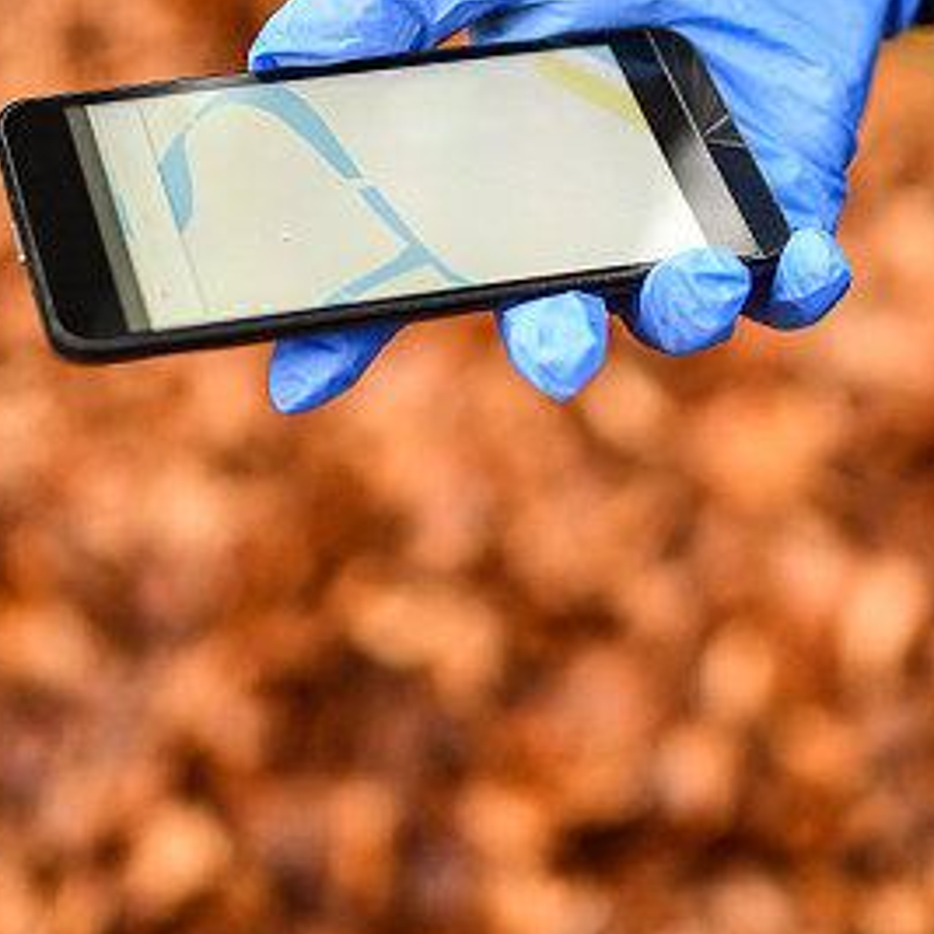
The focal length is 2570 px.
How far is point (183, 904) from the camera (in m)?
0.724
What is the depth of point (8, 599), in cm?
78.4
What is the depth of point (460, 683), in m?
0.769
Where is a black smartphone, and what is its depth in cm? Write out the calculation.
Location: (376, 194)
Opposite edges: (19, 229), (746, 152)
Size in the image = √((746 − 19)² + (229 − 152)²) = 731 px
Real size ≈ 12.7 cm
Depth = focal length × real size ÷ size in the image = 2570 × 12.7 ÷ 731 = 44.6 cm
